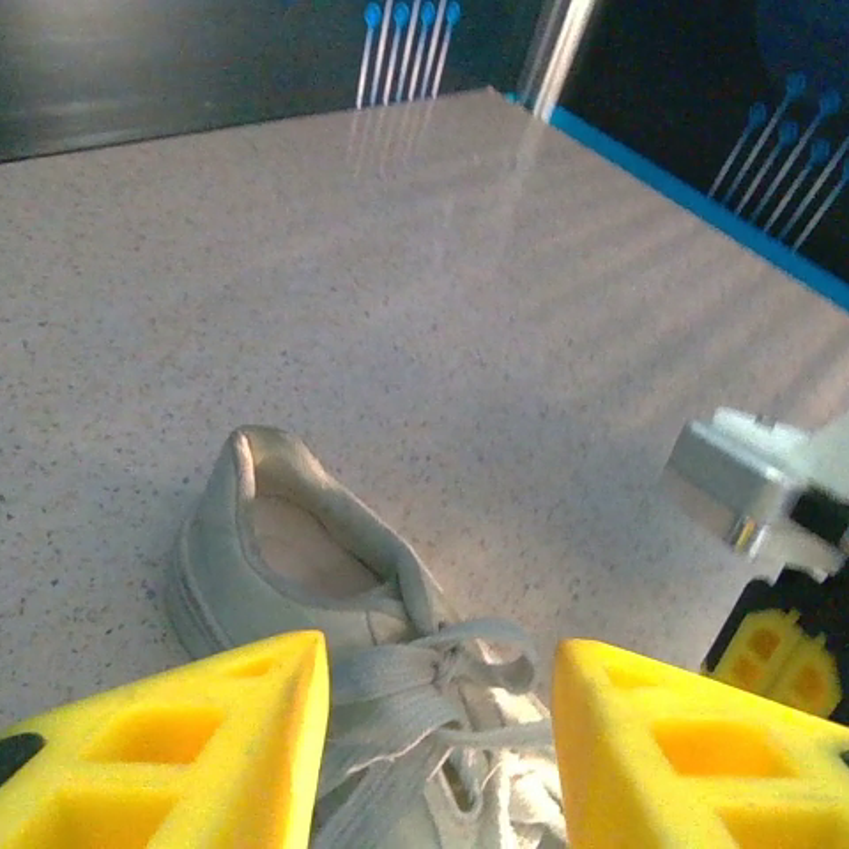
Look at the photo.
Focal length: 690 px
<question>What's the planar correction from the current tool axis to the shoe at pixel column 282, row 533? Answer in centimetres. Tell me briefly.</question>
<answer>It's 5.9 cm left and 7.9 cm down.</answer>
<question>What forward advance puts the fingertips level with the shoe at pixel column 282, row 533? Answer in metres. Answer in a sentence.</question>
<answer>The along-axis distance from the fingertips to the shoe at pixel column 282, row 533 works out to 0.140 m.</answer>
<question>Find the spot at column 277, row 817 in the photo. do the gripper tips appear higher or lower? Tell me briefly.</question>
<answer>In the photo, the gripper tips appear higher than the spot at column 277, row 817.</answer>
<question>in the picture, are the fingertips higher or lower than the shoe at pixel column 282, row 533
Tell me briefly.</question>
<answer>In the picture, the fingertips appear lower than the shoe at pixel column 282, row 533.</answer>
